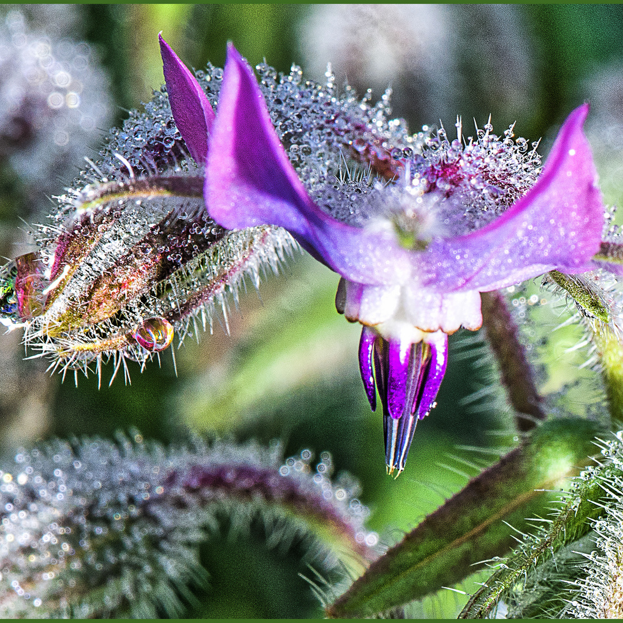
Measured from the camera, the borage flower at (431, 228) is 5.0 centimetres away.
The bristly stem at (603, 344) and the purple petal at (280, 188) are 2.1 centimetres apart.
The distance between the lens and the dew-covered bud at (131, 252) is 5.4 centimetres.
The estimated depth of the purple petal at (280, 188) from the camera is 4.9 centimetres.
